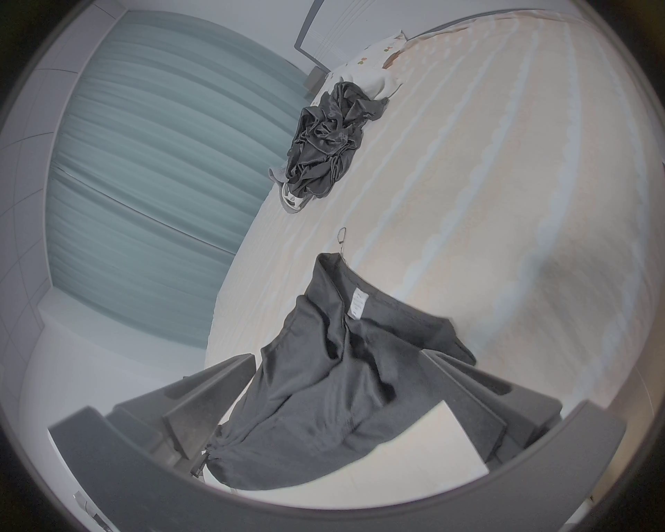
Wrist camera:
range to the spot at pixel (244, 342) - 436mm
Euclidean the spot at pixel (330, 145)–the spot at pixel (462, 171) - 298mm
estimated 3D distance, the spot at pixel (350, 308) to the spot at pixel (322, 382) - 84mm
